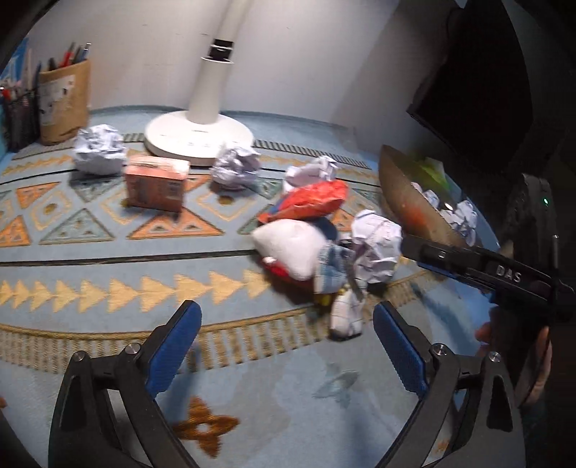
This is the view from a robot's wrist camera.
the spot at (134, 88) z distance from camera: 23.7 cm
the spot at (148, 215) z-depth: 17.2 cm
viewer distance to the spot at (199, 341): 12.8 cm
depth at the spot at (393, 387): 14.8 cm
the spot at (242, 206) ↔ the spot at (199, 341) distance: 14.0 cm
